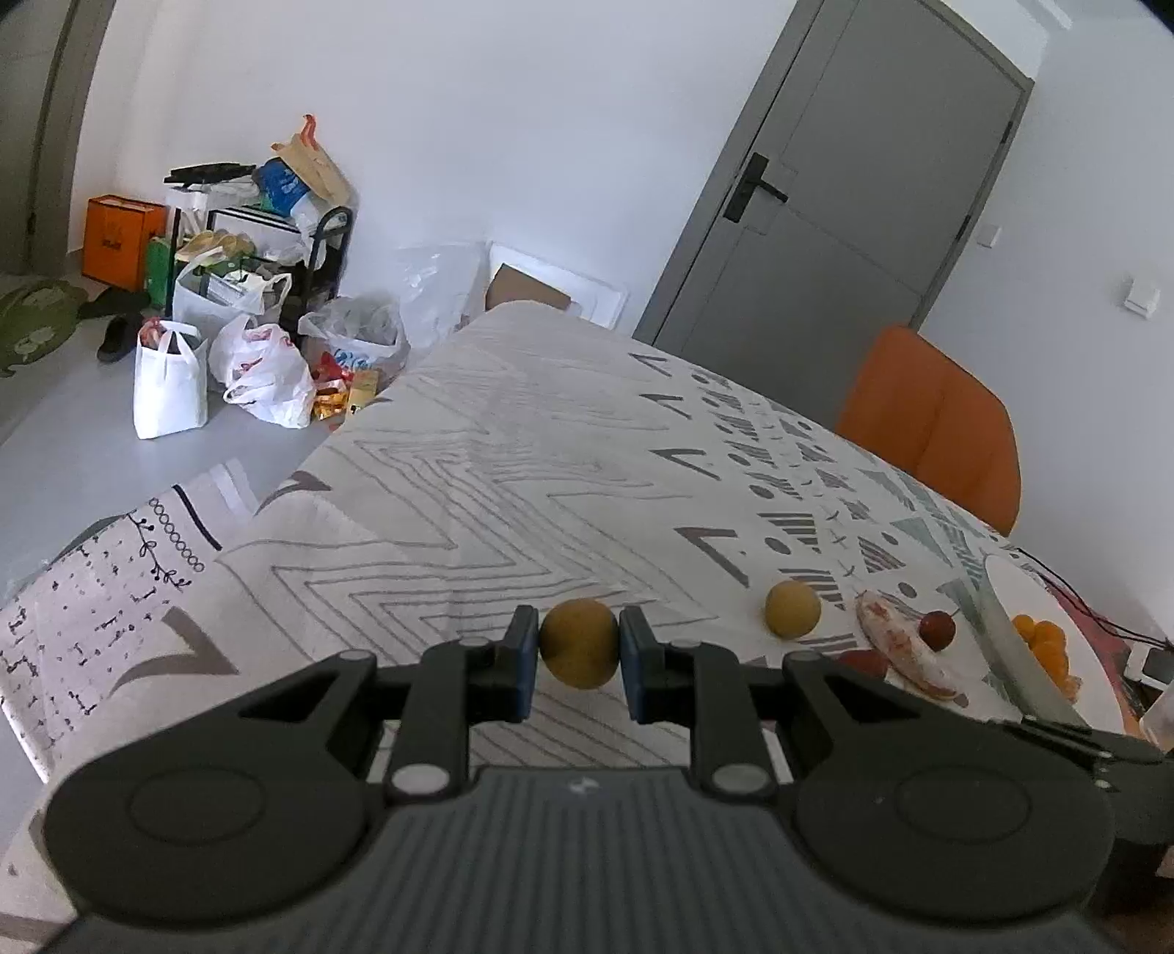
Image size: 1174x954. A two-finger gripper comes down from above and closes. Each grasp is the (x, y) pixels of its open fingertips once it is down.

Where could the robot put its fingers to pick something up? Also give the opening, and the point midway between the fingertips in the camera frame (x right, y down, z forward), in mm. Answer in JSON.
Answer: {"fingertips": [[759, 566], [817, 671]], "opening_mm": 67, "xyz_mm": [96, 59, 242]}

